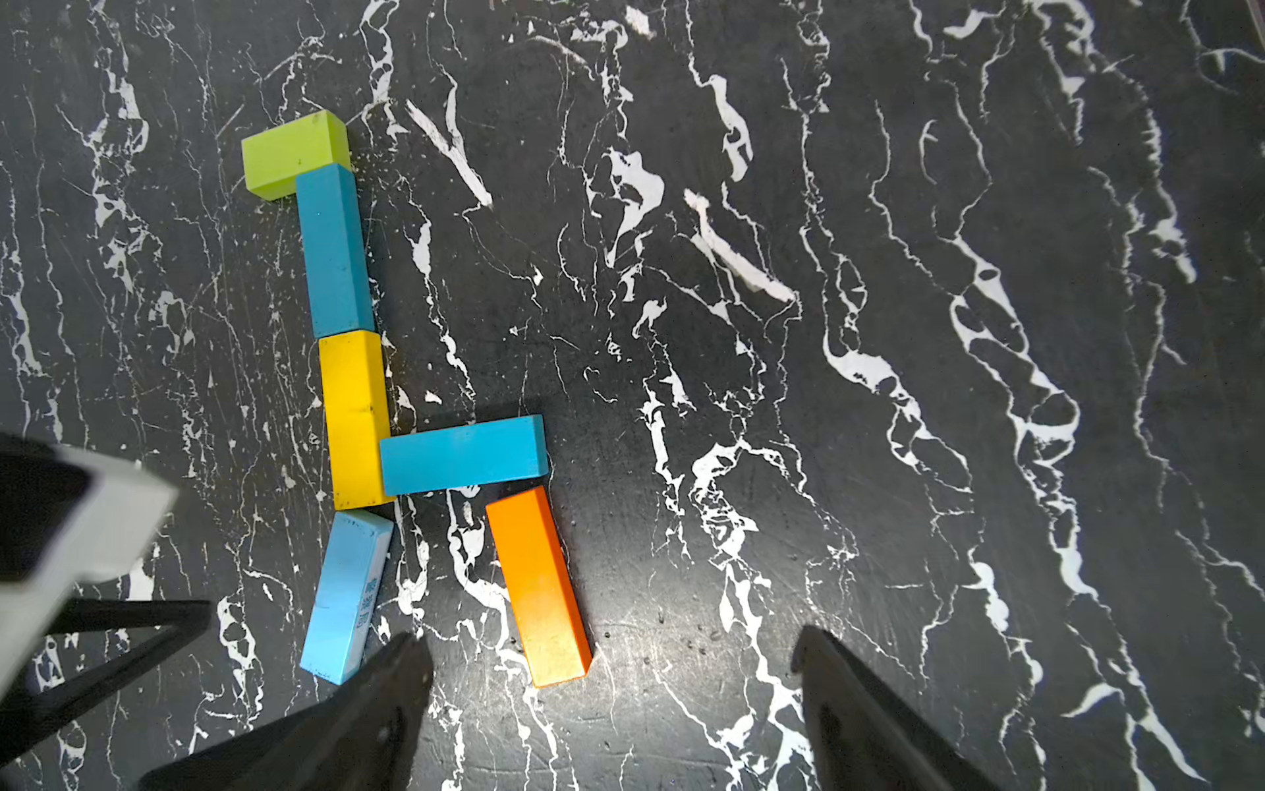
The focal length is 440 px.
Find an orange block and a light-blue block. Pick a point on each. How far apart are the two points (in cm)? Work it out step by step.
Orange block: pixel (520, 517), depth ≈ 22.5 cm
Light-blue block: pixel (362, 531), depth ≈ 24.3 cm
Difference across the image ≈ 9.1 cm
Depth difference = 24.3 - 22.5 = 1.8 cm
Total distance = √(difference across the image² + depth difference²) = √(9.1² + 1.8²) = 9.3 cm
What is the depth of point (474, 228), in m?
0.248
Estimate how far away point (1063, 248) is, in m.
0.192
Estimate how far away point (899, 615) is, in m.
0.202
